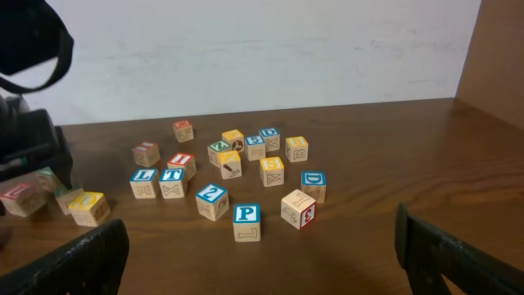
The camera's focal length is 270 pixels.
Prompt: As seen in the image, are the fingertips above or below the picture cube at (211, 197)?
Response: Below.

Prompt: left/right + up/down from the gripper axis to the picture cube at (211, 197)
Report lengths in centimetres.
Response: Left 6.0 centimetres, down 12.0 centimetres.

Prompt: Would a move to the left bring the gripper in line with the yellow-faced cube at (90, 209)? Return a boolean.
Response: True

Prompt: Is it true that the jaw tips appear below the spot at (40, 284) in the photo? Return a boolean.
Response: False.

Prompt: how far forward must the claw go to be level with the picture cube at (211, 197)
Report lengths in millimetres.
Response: 198 millimetres.

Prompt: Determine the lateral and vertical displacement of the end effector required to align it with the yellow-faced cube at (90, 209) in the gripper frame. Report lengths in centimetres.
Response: Left 20.2 centimetres, down 12.7 centimetres.

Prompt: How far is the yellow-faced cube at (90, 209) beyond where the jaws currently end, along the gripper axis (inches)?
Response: 7.1 inches.

